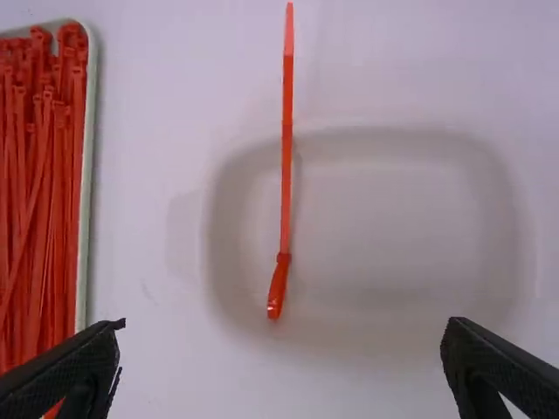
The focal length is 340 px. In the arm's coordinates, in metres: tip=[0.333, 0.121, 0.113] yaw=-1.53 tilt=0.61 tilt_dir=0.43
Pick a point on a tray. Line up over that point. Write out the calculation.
Tray: pixel (86, 227)
Where the gripper would land: (339, 286)
Gap right in the picture: about -0.209 m
Gap up in the picture: about 0.046 m
Picture right, in the arm's axes = (cos(yaw), sin(yaw)) = (cos(-1.53), sin(-1.53)) = (0.041, -0.999)
Picture up, in the arm's axes = (-sin(yaw), cos(yaw)) = (0.999, 0.041)
Move = gap right * picture right + gap up * picture up = -0.209 * (0.041, -0.999) + 0.046 * (0.999, 0.041) = (0.037, 0.211) m
New position = tip + move = (0.333, 0.121) + (0.037, 0.211) = (0.370, 0.332) m
Distance to move = sqrt(0.037^2 + 0.211^2) = 0.214 m
Already lined up (within 0.02 m)? 0.214 >= 0.02, so no
